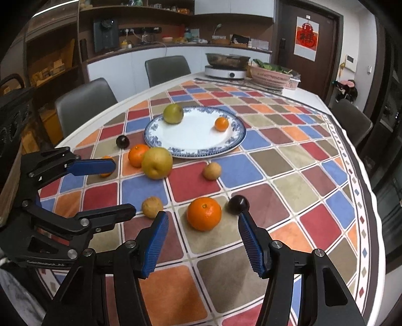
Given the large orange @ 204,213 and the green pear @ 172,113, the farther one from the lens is the green pear.
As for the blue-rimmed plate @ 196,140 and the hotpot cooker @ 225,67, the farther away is the hotpot cooker.
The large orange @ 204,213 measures 40 millimetres across.
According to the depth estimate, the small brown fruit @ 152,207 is 173 millimetres from the camera.
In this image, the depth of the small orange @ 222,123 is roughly 312 millimetres.
